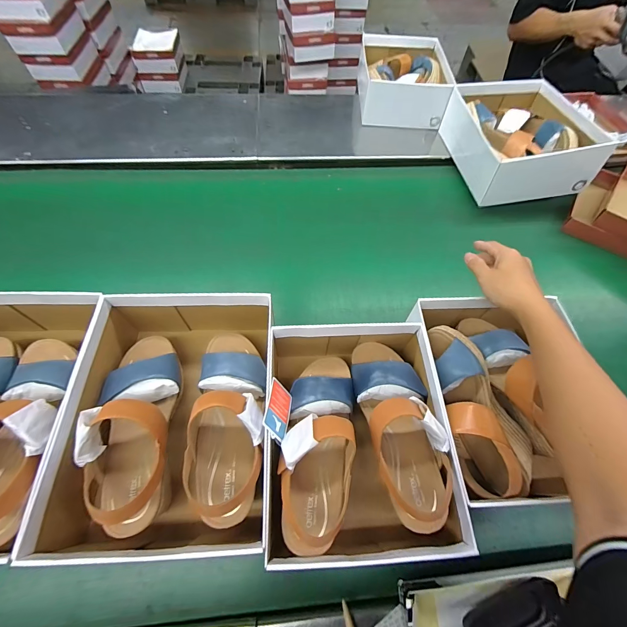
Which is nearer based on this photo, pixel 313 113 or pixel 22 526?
pixel 22 526

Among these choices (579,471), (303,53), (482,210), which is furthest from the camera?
(303,53)

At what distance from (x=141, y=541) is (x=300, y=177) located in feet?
2.34

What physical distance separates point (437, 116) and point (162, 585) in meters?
1.07

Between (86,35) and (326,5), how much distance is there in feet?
3.77

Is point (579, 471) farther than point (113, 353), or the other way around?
point (113, 353)

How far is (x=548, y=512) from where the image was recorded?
40.9cm

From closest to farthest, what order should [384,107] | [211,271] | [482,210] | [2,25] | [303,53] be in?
[211,271] → [482,210] → [384,107] → [2,25] → [303,53]

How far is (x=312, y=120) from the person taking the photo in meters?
0.83

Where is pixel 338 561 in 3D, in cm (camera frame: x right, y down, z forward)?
(2.5, 24.5, 30.8)

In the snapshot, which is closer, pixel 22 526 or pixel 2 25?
pixel 22 526

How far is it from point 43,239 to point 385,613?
1.29 m

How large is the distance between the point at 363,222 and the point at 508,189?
30.7 centimetres

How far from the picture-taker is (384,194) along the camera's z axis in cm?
72.5

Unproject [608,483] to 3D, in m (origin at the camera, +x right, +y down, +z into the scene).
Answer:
(0.247, 0.142, 0.261)

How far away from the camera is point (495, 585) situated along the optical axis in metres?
0.34

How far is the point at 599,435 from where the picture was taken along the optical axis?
10.92 inches

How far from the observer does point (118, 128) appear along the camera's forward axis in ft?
2.59

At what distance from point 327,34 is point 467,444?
6.508 feet

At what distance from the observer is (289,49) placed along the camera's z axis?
1639mm

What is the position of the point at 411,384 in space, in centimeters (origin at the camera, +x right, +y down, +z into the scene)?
(13.3, 9.6, 42.2)

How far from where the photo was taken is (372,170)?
75.1cm

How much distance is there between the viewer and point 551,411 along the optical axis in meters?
0.33
